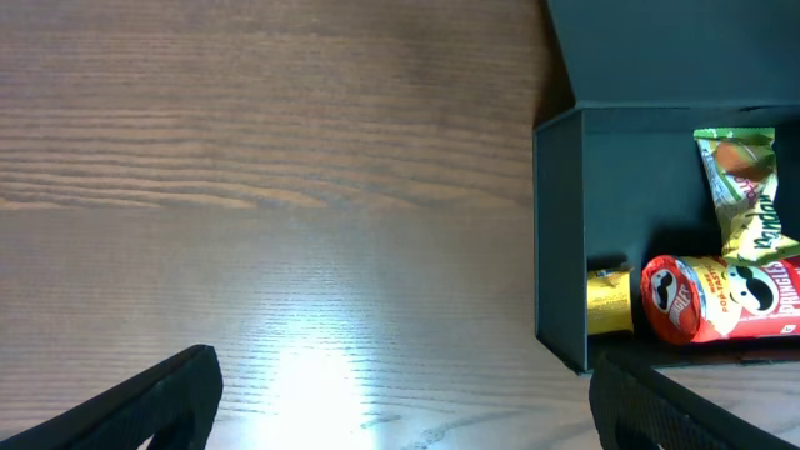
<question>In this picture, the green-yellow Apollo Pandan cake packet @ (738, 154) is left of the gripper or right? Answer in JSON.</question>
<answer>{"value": "right"}</answer>
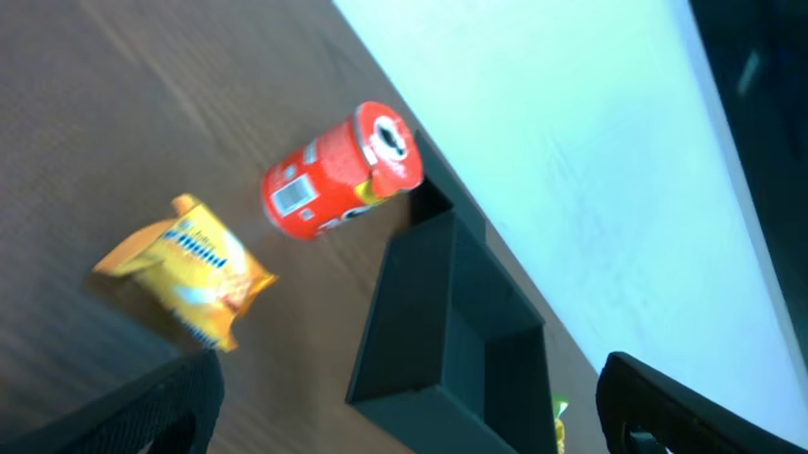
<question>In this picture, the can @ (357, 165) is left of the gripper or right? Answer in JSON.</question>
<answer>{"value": "left"}</answer>
